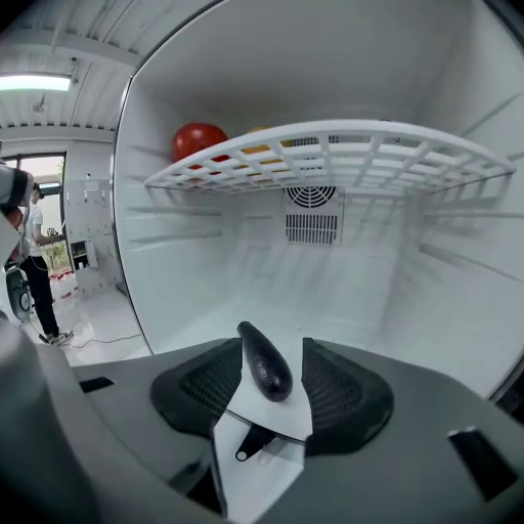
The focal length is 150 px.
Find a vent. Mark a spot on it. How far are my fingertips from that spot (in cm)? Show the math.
Where the fingertips would meet: pixel (262, 334), depth ≈ 10.7 cm
Vent: pixel (311, 227), depth ≈ 25.7 cm
Forward = object depth - fingertip depth = 25.7 - 10.7 = 15.0 cm
Right of the fingertips ≈ 7.5 cm
Down from the fingertips ≈ -11.1 cm
Straight-line distance = sqrt(forward^2 + right^2 + down^2) = sqrt(15.0^2 + 7.5^2 + (-11.1)^2) = 20.1 cm
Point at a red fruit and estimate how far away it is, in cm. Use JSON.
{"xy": [198, 138], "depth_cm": 14.1}
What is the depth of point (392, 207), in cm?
19.8
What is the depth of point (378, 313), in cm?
24.1
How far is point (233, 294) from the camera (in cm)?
35.3
